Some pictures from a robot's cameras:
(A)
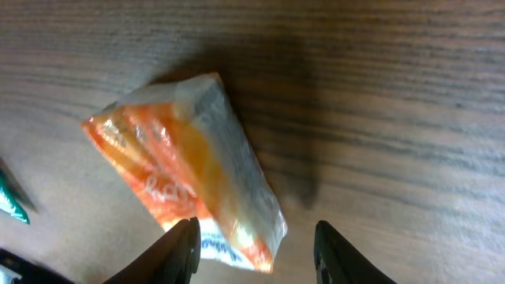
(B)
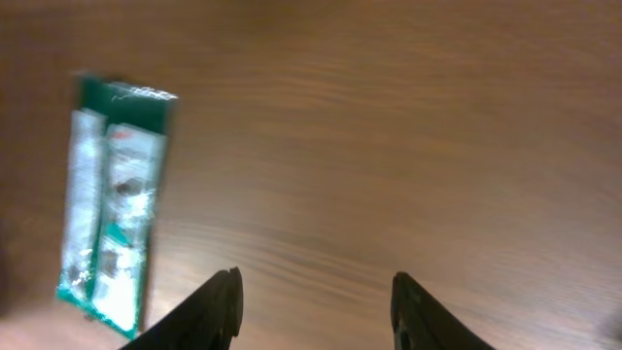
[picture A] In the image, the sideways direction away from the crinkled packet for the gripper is right.
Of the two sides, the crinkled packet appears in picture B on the left.
